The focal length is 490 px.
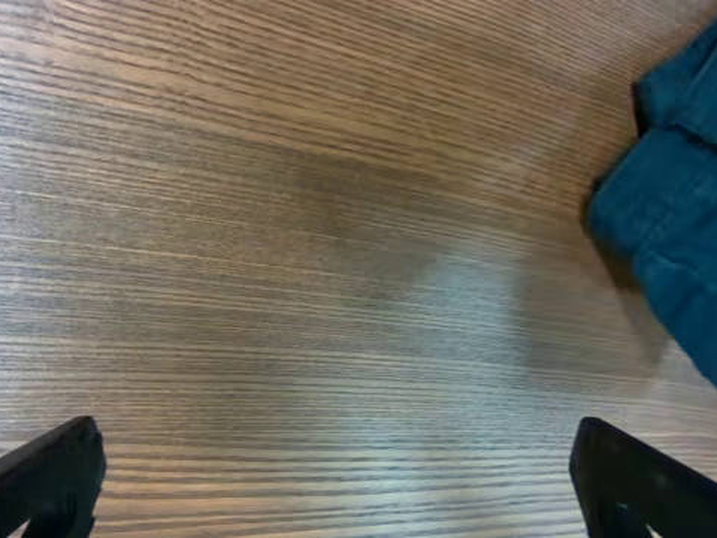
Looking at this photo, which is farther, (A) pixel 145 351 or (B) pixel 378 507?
(B) pixel 378 507

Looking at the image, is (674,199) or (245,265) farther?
(674,199)

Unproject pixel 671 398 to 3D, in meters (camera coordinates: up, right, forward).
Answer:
(-0.079, 0.191, 0.300)

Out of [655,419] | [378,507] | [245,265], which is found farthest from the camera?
[655,419]

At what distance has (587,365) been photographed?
0.872 ft

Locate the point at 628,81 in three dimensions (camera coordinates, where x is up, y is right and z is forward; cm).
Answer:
(9.0, 13.0, 23.6)

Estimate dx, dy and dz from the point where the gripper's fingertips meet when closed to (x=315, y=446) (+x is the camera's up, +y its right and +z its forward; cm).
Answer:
(-4.4, -1.5, 11.8)

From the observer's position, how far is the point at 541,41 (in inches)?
8.39

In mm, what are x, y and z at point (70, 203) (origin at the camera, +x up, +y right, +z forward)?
(22, -96, 158)

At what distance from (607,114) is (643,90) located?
0.021 metres

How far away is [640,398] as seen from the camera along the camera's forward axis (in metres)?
0.288

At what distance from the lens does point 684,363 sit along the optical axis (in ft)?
0.974

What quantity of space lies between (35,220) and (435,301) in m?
0.158

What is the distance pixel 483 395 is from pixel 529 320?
0.143 feet

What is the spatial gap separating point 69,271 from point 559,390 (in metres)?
0.238

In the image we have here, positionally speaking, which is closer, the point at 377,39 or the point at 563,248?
the point at 377,39

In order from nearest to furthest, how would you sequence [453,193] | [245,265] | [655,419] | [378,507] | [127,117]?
[127,117] < [245,265] < [453,193] < [378,507] < [655,419]

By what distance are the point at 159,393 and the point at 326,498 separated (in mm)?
92

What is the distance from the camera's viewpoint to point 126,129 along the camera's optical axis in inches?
6.30

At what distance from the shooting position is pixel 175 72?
0.533ft

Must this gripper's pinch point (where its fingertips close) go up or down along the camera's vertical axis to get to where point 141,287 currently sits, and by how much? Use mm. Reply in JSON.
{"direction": "up", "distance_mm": 27}

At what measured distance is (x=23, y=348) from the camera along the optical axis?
0.530 ft

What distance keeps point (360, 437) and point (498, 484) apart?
9.2 centimetres

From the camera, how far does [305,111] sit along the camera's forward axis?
7.14 inches

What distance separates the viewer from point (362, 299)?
206 millimetres

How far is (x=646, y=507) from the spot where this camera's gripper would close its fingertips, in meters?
0.052

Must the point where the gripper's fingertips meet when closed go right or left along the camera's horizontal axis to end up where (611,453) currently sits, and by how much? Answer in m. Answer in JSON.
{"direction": "right", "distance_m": 0.047}
